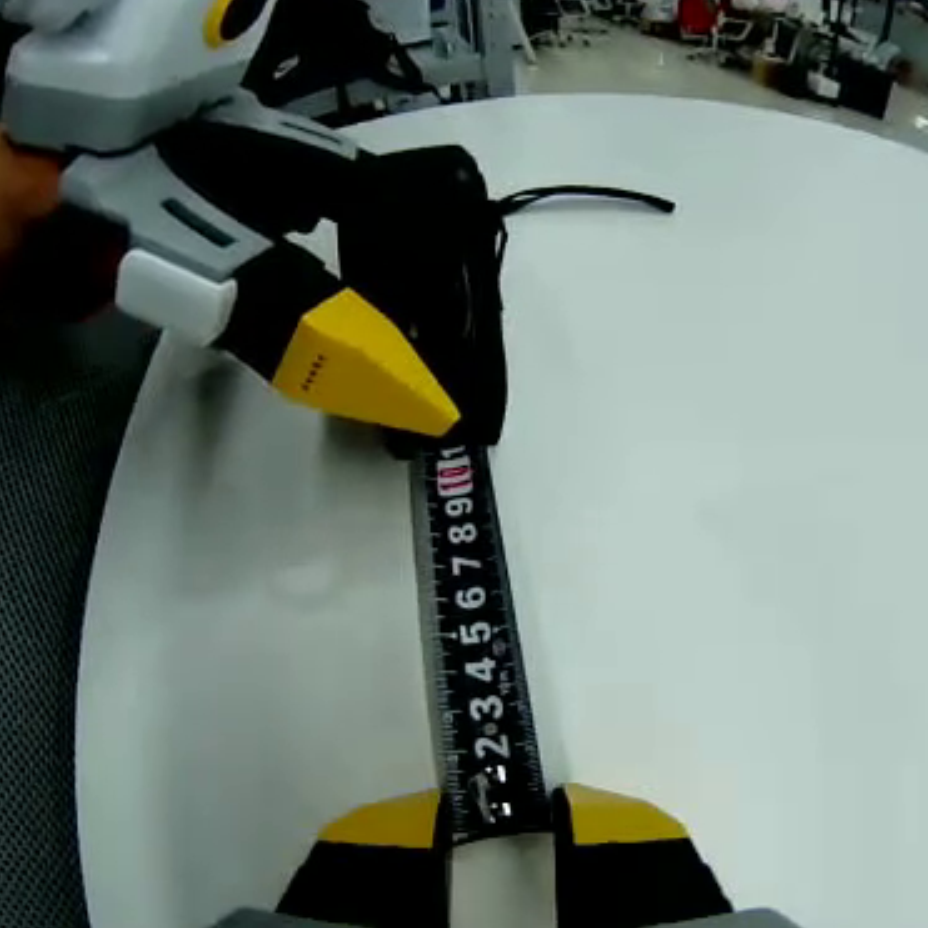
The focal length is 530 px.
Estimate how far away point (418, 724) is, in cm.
14.2
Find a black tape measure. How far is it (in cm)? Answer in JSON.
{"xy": [494, 786], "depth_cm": 11.6}
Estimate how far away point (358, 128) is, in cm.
36.6
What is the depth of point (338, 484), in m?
0.181
